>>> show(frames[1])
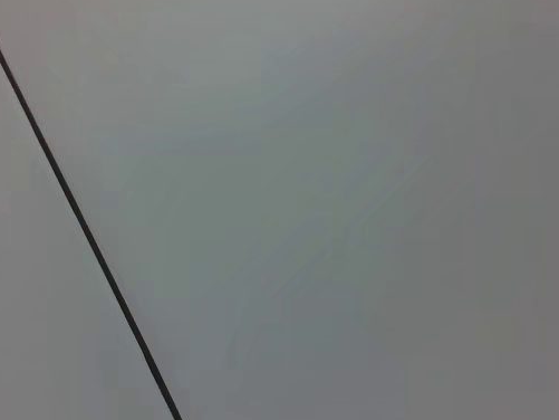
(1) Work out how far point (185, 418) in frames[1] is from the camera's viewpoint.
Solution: About 318 mm
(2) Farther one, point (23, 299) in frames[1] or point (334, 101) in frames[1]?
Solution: Point (334, 101) in frames[1]
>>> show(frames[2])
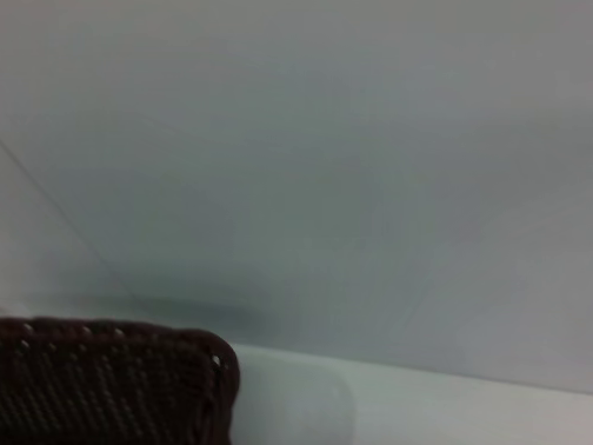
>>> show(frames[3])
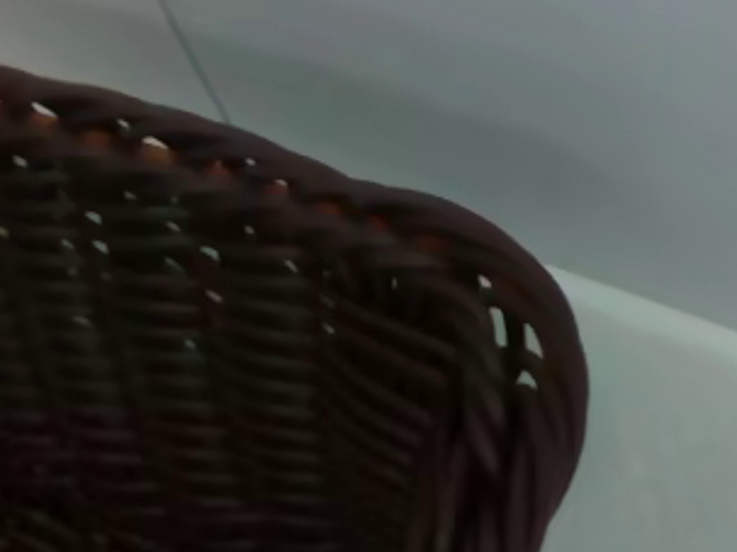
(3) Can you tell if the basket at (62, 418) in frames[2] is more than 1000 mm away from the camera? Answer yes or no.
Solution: No
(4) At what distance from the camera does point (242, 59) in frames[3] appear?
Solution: About 322 mm
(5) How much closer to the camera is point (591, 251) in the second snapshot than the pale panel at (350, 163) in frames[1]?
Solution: 91 mm
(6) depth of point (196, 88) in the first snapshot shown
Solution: About 385 mm
